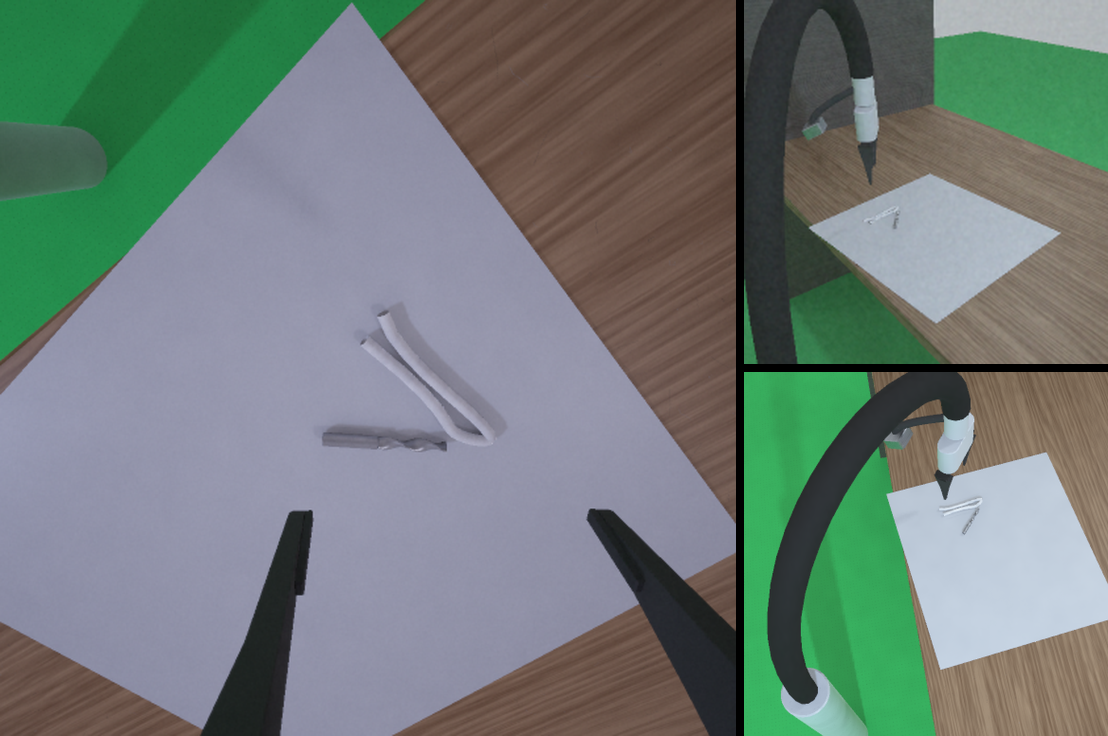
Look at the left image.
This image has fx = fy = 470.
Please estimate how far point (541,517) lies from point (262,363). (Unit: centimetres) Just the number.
18.9
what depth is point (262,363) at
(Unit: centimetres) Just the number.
23.7
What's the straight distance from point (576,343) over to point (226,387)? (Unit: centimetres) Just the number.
18.0
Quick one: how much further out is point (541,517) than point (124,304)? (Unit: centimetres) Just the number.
6.1
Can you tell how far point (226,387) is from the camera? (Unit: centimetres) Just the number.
24.2
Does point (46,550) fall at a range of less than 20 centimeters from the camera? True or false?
False
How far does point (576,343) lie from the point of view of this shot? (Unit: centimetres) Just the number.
23.6
